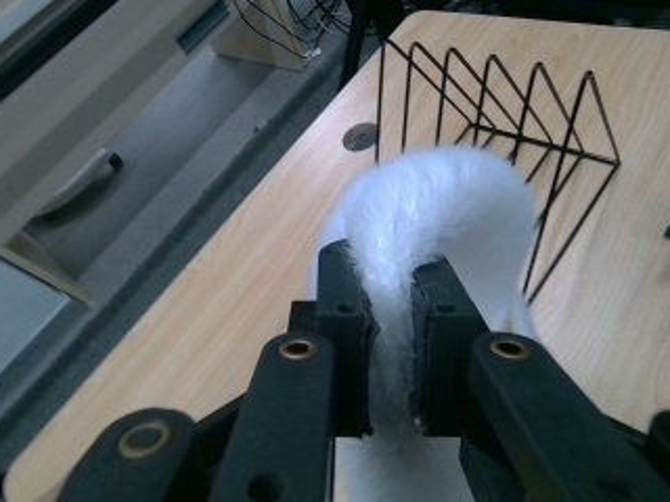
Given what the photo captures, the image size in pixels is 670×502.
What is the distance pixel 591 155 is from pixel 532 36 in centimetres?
21.3

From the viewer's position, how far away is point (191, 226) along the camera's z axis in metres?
1.510

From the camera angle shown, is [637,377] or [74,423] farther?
[74,423]

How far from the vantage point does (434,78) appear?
58.3 centimetres

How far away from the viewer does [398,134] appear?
550mm

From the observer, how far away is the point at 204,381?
0.452 m

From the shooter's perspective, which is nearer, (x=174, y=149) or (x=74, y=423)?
(x=74, y=423)

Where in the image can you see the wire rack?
(503, 107)

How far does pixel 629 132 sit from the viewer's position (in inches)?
17.37

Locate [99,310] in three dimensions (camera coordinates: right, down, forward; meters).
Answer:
(-0.758, 0.192, 1.449)

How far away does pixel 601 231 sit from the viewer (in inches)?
15.65

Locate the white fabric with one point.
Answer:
[432, 199]

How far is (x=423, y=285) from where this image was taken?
0.090m

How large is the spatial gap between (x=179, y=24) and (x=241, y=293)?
1209mm

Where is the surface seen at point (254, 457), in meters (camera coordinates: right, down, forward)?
(-0.009, 0.023, 0.051)

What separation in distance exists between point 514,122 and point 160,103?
73.96 inches

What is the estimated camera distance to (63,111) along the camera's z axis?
124.0cm

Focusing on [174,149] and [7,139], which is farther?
[174,149]

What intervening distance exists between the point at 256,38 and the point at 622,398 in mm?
1796
